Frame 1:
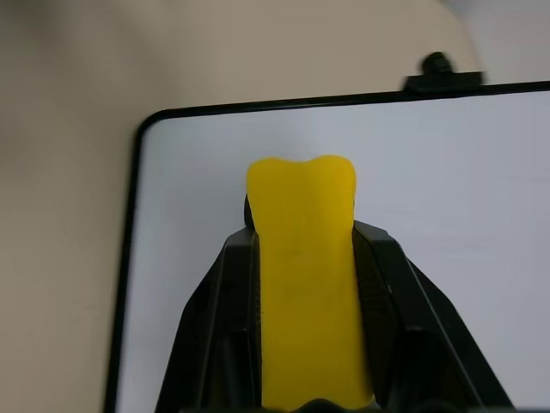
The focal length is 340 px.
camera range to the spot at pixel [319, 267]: 0.09 m
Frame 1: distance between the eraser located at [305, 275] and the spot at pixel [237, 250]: 0.02 m
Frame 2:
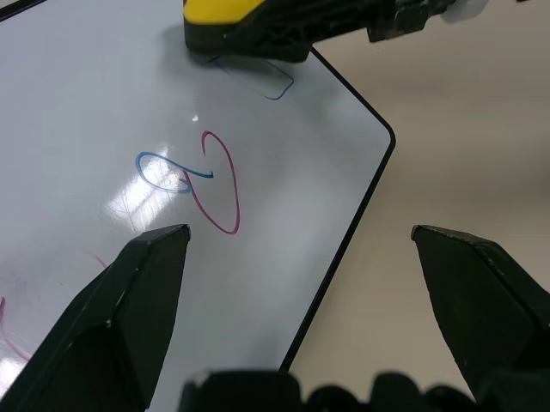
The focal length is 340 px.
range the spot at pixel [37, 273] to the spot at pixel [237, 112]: 0.12 m
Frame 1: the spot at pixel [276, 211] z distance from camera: 0.09 m
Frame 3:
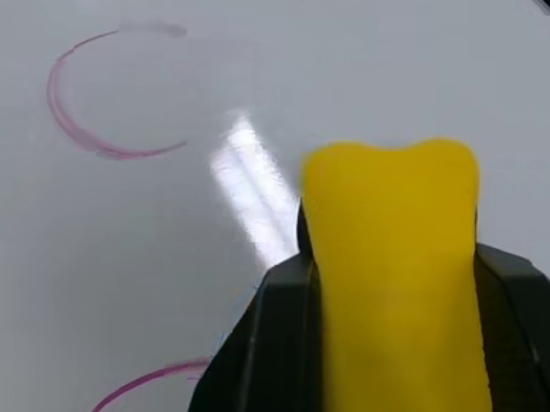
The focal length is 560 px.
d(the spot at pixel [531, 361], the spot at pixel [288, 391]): 0.03 m
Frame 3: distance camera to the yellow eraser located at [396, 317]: 0.08 m
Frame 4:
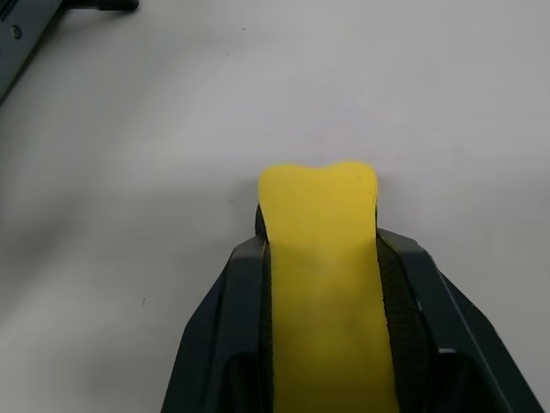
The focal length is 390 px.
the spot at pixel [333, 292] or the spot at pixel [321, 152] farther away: The spot at pixel [321, 152]
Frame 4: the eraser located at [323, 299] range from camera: 0.09 m
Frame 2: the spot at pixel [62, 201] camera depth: 0.14 m
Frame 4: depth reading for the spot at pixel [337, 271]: 0.09 m
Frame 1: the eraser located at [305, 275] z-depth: 0.08 m
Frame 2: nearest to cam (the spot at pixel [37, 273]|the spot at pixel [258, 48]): The spot at pixel [37, 273]
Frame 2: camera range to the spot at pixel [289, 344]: 0.17 m
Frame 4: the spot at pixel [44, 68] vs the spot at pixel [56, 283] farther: The spot at pixel [44, 68]
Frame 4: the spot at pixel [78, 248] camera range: 0.11 m
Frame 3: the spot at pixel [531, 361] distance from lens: 0.06 m
